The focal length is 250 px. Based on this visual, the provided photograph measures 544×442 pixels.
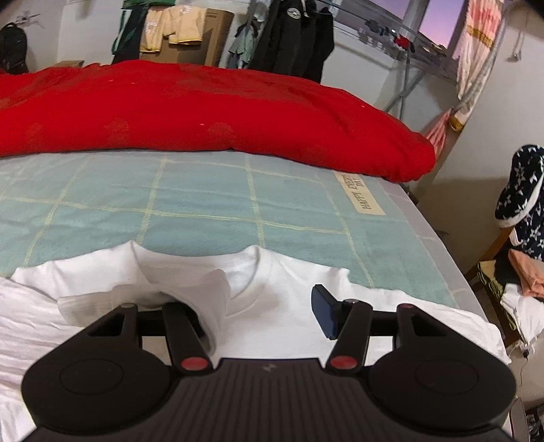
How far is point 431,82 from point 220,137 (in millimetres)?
1882

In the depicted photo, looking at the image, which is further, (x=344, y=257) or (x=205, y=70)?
(x=205, y=70)

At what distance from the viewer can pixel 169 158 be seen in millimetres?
408

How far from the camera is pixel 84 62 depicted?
4.193 feet

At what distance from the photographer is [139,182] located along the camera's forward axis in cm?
34.5

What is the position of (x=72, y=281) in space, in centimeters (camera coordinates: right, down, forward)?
(-20.4, 5.4, 19.9)

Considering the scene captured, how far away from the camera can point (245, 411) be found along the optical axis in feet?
0.142

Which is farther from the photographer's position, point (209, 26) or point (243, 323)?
point (209, 26)

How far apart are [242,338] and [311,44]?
1.727 m

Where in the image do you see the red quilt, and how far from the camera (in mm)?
(204, 108), 404 mm

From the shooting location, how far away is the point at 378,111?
59.1 centimetres

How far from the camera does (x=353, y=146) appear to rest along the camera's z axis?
514 mm

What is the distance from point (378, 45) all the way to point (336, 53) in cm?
44.0

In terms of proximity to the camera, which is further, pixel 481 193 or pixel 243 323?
pixel 481 193

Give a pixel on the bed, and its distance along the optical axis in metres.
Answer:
(204, 204), 0.348 metres

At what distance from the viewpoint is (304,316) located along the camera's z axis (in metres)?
0.255

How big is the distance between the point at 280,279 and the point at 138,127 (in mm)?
344

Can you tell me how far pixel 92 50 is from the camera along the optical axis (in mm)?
1233

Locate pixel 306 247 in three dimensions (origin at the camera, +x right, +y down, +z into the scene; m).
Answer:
(0.051, 0.024, 0.344)
